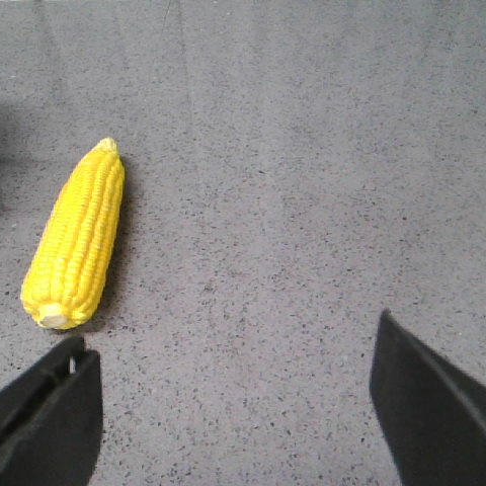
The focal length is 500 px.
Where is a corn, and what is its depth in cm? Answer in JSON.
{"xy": [63, 284], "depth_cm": 31.0}
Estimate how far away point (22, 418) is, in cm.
8.0
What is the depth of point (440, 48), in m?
0.581
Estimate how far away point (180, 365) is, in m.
0.321
